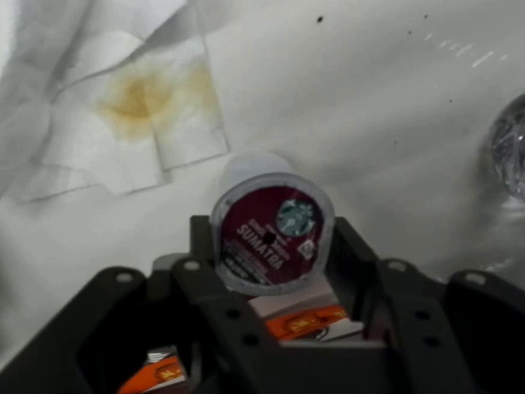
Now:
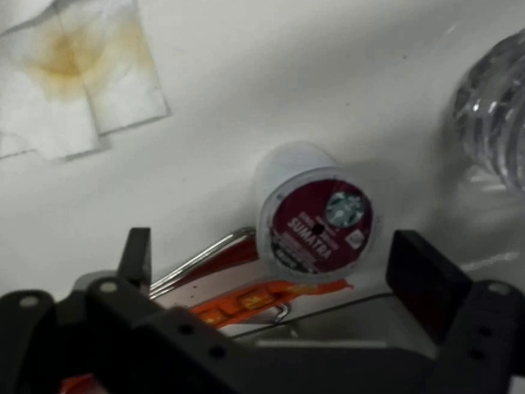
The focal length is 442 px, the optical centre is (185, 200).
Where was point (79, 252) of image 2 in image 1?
hidden
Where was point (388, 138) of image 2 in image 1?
[431, 174]
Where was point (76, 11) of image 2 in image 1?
[150, 59]
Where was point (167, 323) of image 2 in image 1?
on the gripper
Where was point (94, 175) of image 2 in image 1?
[154, 206]
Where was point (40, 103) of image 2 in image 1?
[109, 142]
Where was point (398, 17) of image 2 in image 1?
[447, 67]
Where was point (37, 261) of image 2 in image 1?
hidden
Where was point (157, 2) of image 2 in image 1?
[226, 52]
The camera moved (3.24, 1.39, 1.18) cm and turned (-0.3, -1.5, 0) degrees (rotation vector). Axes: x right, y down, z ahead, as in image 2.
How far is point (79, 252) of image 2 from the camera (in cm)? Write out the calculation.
Same point in image 1: hidden, so can't triangulate
Depth by eye ≈ 22.7 cm
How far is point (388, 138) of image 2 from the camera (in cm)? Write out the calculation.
Same point in image 1: (431, 174)
Lens distortion: small
Corrected for the turn = (431, 174) rotated by (0.3, 1.5, 0) degrees = (446, 171)
Disparity in x = 446 − 388 = 58 px
Pixels from centre = 446 − 185 = 261 px
Depth = (focal length × move right − pixels from centre × move ahead) / disparity = (442 × 3.24 − 261 × 1.18) / 58 = (1432.08 − 307.98) / 58 = 1124.1 / 58 = 19.4 cm
